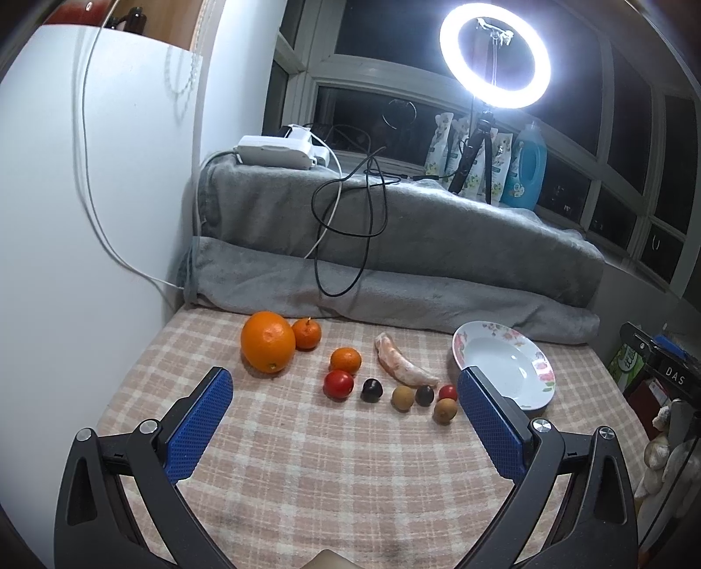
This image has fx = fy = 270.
1. So how far away from us is the brown round fruit at (402, 398) in this picture, in centimetres? Leave out the unit.
27.5
2. Taking 60 centimetres as the threshold, is the small mandarin at (307, 334) beyond it from the camera? (yes/no)
No
3. The checked cloth at (307, 472) and the dark plum at (371, 390): distance, in centimetres? Leave out the unit.
11.6
